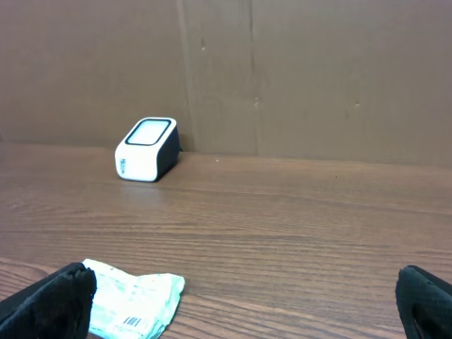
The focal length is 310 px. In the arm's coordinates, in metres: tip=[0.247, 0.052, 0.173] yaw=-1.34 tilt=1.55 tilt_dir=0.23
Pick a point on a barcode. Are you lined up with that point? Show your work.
Barcode: at (132, 320)
Going straight down, the gripper lands: below the image
Offset right in the image ≈ -0.118 m
Offset up in the image ≈ 0.119 m
Image right, in the arm's axes = (cos(yaw), sin(yaw)) = (cos(-1.34), sin(-1.34)) = (0.229, -0.973)
Image up, in the arm's axes = (-sin(yaw), cos(yaw)) = (0.973, 0.229)
Move = offset right · image right + offset up · image up = -0.118 · (0.229, -0.973) + 0.119 · (0.973, 0.229) = (0.089, 0.142) m
Target = tip + move = (0.247, 0.052) + (0.089, 0.142) = (0.336, 0.194) m
Length of the move = √(0.089² + 0.142²) = 0.168 m
Lined up (within 0.02 m)? 0.168 ≥ 0.02, so no
